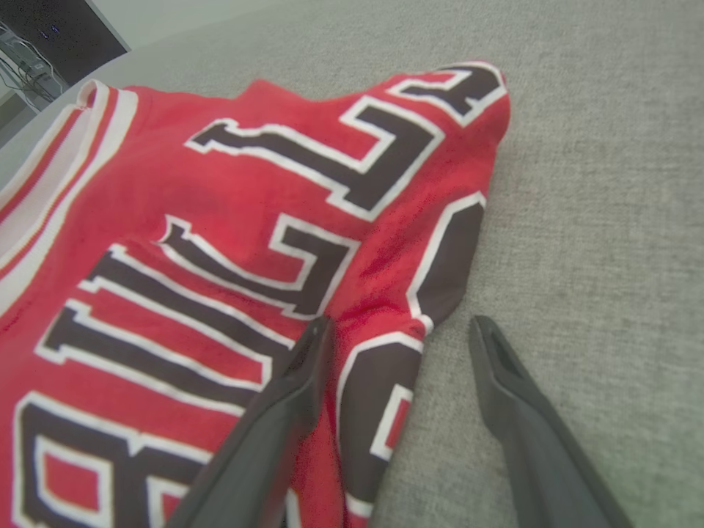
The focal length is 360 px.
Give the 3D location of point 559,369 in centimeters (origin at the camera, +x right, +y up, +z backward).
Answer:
(4.2, -2.1, -6.8)

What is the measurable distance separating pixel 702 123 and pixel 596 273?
0.050 meters

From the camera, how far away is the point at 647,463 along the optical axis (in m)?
0.054

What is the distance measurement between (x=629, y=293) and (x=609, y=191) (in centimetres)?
2.8

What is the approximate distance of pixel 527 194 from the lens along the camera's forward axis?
93mm

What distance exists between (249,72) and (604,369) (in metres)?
0.215

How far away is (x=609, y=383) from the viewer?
0.205 ft

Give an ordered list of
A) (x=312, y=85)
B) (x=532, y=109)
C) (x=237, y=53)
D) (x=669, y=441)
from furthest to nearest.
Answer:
(x=237, y=53) > (x=312, y=85) > (x=532, y=109) > (x=669, y=441)

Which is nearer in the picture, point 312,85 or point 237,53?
point 312,85

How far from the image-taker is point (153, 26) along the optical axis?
0.912m

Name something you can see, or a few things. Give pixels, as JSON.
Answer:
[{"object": "lettered cloth", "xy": [218, 219]}]

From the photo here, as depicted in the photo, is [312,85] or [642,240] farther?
[312,85]

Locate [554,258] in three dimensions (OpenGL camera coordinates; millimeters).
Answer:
(47, 1, -80)

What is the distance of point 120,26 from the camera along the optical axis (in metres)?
0.945

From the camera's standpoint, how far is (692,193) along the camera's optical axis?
7.3 cm

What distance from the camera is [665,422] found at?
0.055m

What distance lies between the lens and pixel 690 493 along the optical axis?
1.95 inches
